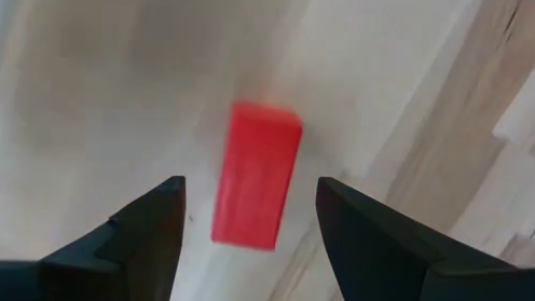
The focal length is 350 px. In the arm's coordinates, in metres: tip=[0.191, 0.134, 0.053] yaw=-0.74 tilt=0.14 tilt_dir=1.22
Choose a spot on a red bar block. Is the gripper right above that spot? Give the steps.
Red bar block: pixel (264, 132)
Spot straight below the gripper: (254, 159)
Offset right in the picture ≈ 0.003 m
Offset up in the picture ≈ 0.011 m
Picture right, in the arm's axes = (cos(yaw), sin(yaw)) = (cos(-0.74), sin(-0.74)) = (0.738, -0.674)
Picture up, in the arm's axes = (-sin(yaw), cos(yaw)) = (0.674, 0.738)
Move = offset right * picture right + offset up * picture up = 0.003 * (0.738, -0.674) + 0.011 * (0.674, 0.738) = (0.010, 0.006) m
Goal = tip + move = (0.191, 0.134) + (0.010, 0.006) = (0.201, 0.140) m
Length of the move = sqrt(0.010^2 + 0.006^2) = 0.012 m
Lined up (within 0.02 m)? 0.012 < 0.02, so yes
